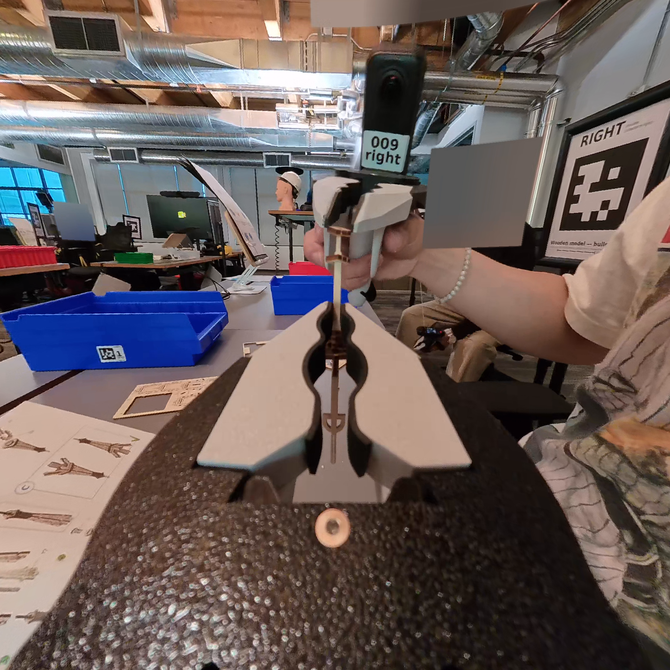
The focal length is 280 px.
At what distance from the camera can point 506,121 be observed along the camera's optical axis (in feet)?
10.985

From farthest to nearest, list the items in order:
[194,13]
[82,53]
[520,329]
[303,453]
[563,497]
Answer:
[194,13] > [82,53] > [520,329] > [563,497] > [303,453]

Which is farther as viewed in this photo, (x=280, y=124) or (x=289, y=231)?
(x=280, y=124)

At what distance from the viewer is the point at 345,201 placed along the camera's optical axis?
182mm

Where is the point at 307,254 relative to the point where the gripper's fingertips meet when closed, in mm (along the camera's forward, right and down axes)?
(77, -22, -51)

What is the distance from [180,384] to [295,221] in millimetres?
2940

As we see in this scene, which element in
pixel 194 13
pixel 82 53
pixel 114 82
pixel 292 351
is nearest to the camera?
pixel 292 351

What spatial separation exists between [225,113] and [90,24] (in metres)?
2.438

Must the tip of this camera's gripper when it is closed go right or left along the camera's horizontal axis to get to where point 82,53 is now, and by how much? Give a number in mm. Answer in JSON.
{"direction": "left", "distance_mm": 2392}

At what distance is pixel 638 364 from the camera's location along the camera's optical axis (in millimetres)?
203

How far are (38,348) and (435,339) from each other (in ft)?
4.468

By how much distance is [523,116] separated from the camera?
3.321 metres

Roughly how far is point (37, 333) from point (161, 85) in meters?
5.398

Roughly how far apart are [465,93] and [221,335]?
3.889 m

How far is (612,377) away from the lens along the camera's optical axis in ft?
0.732

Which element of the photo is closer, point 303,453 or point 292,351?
point 303,453

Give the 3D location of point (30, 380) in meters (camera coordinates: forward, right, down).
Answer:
(0.448, -0.486, 0.073)

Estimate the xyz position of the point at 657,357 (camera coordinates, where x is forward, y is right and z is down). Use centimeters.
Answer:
(19.0, 21.7, 1.5)

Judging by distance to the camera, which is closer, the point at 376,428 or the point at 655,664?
the point at 376,428

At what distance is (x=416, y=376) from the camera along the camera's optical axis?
0.089m

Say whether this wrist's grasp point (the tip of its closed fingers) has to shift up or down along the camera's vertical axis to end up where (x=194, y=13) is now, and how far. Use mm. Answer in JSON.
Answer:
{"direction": "up", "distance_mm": 3583}

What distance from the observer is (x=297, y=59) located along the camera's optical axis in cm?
288.4

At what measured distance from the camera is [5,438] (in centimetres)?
23.2

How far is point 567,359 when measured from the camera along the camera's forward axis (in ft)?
1.194

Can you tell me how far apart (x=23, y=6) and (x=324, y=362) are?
528.8 centimetres

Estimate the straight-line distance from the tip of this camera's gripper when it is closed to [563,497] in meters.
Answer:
0.226

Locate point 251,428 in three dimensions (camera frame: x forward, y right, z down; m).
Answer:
(0.072, -0.021, 0.024)
